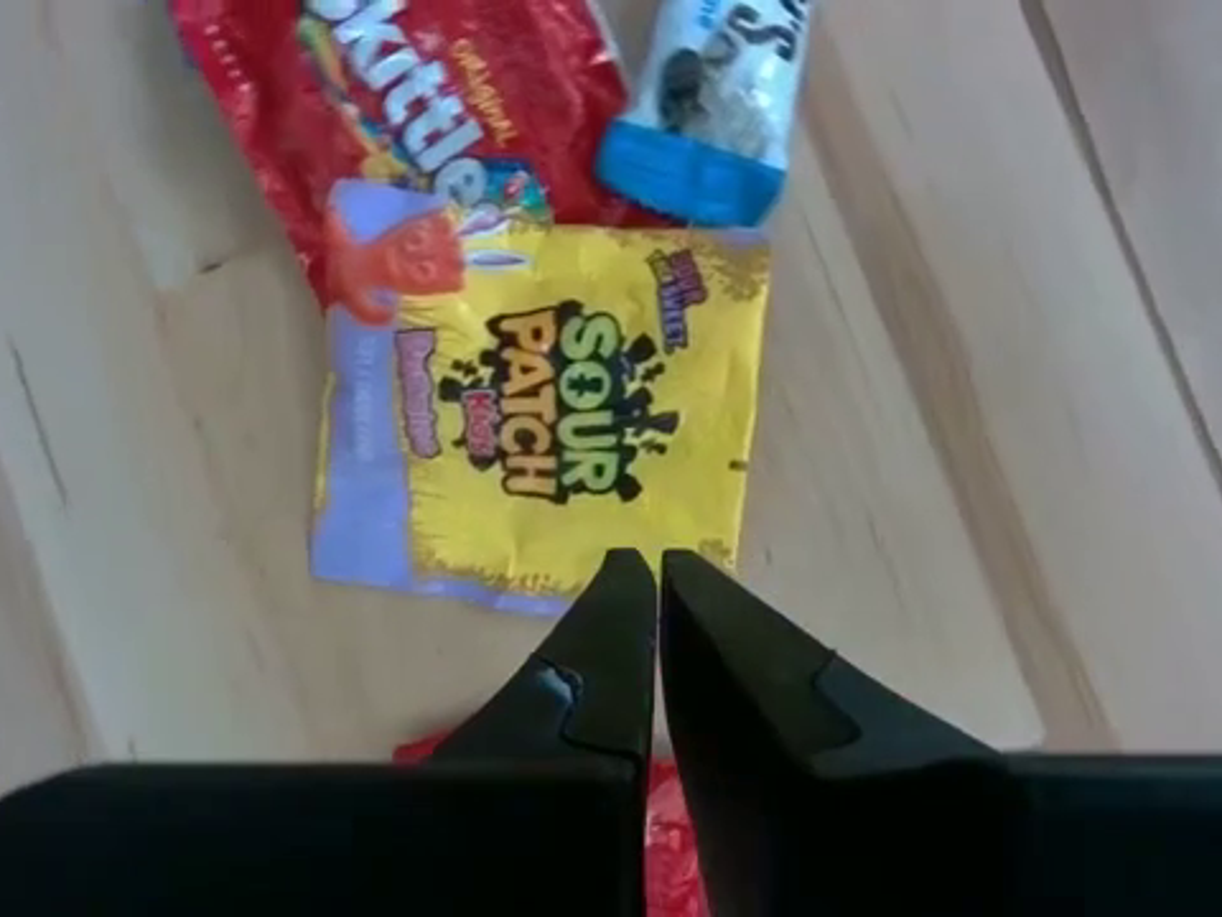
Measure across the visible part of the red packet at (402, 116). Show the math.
Actual size ≈ 7.1 cm
Endpoints: (247, 152), (616, 67)
Size in the image = √((616 − 247)² + (152 − 67)²) = 379 px
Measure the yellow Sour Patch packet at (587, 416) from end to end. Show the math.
Actual size ≈ 7.7 cm
Endpoints: (332, 382), (748, 438)
Size in the image = √((748 − 332)² + (438 − 382)²) = 420 px
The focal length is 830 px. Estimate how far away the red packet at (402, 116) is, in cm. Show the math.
Distance = focal length × actual size ÷ size in the image = 830 × 7.1 ÷ 379 = 15.5 cm
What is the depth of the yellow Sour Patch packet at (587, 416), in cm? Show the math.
Distance = focal length × actual size ÷ size in the image = 830 × 7.7 ÷ 420 = 15.2 cm
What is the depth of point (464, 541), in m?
0.16
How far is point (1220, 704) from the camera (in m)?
0.15
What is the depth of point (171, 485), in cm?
16.7
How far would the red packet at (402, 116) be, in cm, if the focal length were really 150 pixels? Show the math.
Distance = focal length × actual size ÷ size in the image = 150 × 7.1 ÷ 379 = 2.8 cm
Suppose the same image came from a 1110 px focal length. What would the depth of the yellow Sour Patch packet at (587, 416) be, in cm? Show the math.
Distance = focal length × actual size ÷ size in the image = 1110 × 7.7 ÷ 420 = 20.4 cm
